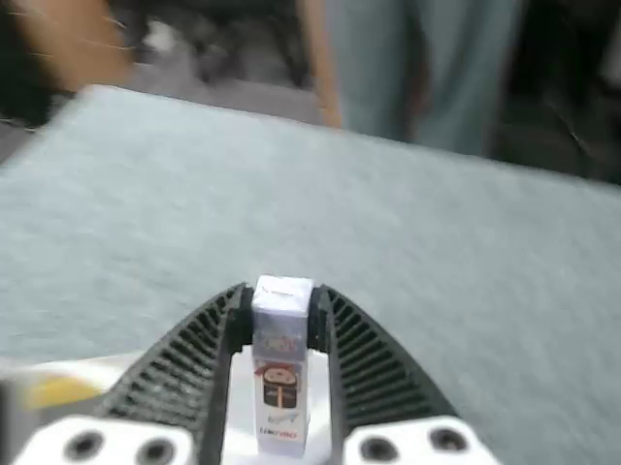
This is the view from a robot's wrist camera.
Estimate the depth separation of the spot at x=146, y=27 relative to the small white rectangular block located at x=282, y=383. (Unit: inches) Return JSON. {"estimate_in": 76.6}
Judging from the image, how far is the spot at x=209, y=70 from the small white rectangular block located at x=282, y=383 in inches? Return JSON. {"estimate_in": 77.1}
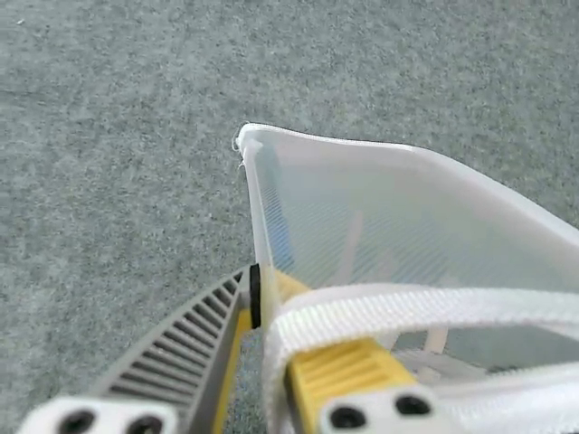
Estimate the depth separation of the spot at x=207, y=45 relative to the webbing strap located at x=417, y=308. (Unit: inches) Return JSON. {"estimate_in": 7.4}
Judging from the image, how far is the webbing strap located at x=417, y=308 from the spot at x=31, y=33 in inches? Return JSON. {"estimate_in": 11.1}
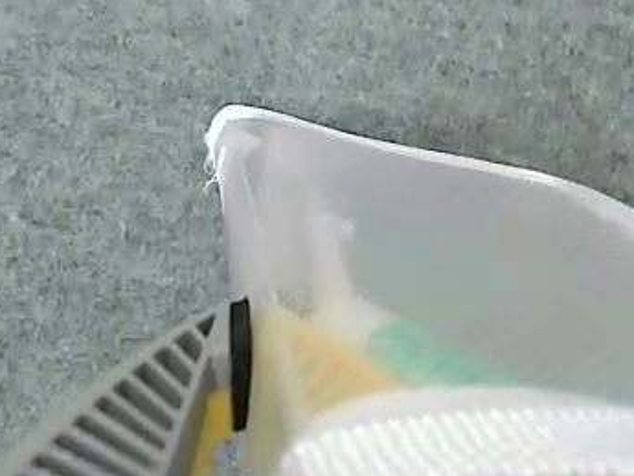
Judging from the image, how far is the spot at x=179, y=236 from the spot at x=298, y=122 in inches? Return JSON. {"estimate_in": 2.0}
